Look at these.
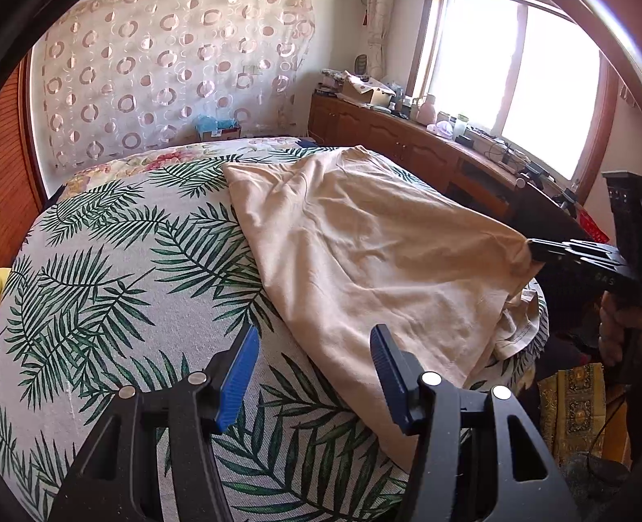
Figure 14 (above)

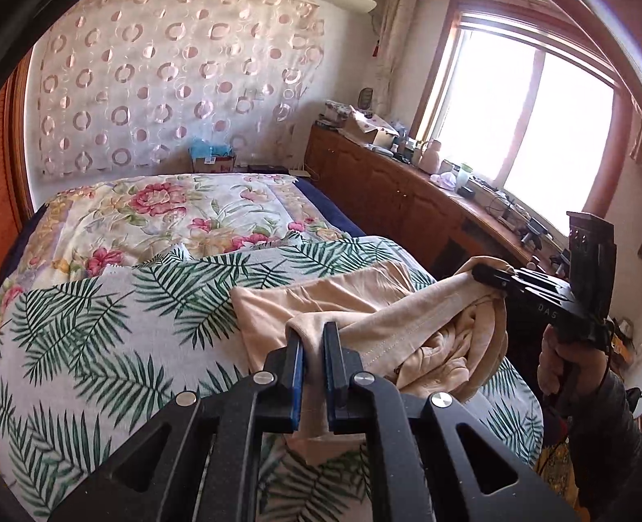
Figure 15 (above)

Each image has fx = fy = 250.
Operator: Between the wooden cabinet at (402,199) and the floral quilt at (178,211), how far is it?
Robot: It's about 1.189 m.
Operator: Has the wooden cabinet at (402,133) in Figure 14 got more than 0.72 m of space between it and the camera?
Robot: Yes.
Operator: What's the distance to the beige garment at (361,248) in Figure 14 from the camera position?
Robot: Depth: 0.233 m.
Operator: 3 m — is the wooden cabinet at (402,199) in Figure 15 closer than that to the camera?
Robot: Yes.
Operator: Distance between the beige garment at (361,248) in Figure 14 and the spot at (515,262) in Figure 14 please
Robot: Just about 0.166 m.
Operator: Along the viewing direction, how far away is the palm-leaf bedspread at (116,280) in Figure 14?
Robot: Its depth is about 0.162 m.
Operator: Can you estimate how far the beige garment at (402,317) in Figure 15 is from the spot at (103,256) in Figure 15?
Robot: About 0.777 m apart.
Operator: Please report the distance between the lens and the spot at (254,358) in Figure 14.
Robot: 0.105 m.
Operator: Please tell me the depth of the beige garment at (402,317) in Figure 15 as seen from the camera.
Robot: About 0.156 m from the camera.
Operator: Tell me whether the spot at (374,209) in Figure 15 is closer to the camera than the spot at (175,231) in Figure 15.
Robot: No.
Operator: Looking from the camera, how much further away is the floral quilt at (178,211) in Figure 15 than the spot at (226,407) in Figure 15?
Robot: About 0.764 m further away.
